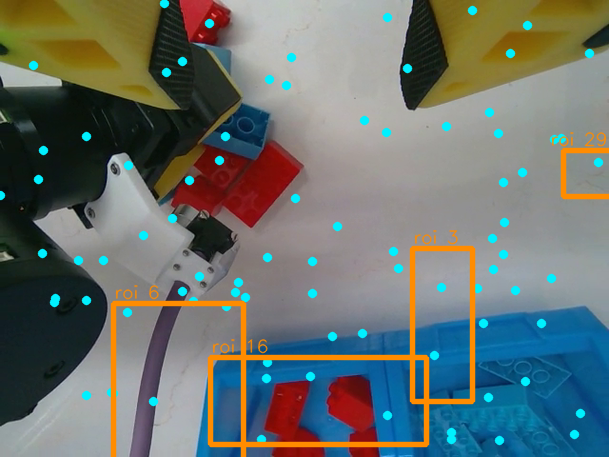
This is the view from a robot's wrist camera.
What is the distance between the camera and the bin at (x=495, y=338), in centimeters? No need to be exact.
27 cm.
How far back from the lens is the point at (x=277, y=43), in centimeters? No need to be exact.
27 cm.
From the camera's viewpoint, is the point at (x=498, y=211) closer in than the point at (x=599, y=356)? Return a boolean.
False
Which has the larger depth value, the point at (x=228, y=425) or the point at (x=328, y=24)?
The point at (x=228, y=425).
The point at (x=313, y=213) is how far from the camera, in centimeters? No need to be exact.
31 cm.
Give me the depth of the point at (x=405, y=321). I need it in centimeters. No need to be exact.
33 cm.
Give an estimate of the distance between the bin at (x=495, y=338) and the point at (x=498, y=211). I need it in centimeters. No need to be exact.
9 cm.
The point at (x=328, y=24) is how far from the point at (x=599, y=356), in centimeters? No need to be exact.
29 cm.
